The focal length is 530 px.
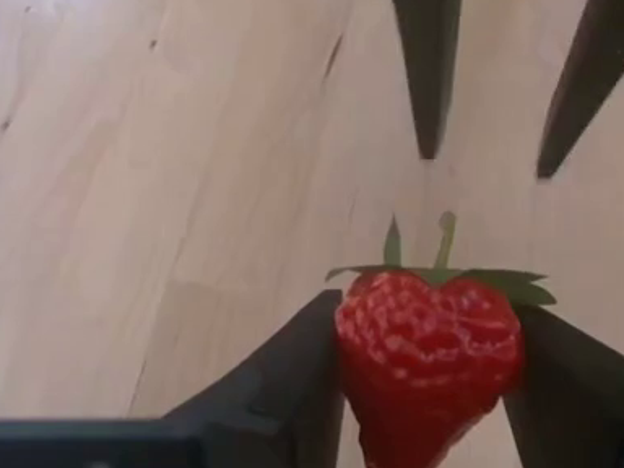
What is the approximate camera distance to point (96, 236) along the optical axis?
0.226 metres

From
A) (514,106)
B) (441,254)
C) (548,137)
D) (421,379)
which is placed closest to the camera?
(421,379)

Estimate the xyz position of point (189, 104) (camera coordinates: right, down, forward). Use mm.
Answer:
(-56, -60, 250)

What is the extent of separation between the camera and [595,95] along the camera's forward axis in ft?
0.399

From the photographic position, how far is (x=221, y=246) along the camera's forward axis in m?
0.221

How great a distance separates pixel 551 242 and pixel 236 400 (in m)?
0.184

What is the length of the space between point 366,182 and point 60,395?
144 mm

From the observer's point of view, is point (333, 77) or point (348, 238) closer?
point (348, 238)

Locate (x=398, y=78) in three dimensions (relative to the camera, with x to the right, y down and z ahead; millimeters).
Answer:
(42, -74, 248)

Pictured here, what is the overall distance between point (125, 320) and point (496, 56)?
20.7cm

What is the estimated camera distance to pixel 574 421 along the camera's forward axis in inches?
2.64

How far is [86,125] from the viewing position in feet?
0.818

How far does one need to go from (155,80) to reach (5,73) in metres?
0.072

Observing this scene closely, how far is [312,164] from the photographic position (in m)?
0.233

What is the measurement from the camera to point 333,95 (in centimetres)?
24.7

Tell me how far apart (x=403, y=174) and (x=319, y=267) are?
0.056m

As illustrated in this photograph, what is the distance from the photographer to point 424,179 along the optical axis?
0.226 m

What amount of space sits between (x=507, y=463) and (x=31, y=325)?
187mm

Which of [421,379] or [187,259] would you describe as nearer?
[421,379]

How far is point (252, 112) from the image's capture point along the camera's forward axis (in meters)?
0.246

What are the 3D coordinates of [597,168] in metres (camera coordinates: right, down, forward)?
(0.128, -0.030, 0.222)

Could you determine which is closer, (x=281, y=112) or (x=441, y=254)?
(x=441, y=254)

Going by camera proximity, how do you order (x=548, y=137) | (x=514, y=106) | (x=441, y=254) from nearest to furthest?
(x=548, y=137), (x=441, y=254), (x=514, y=106)
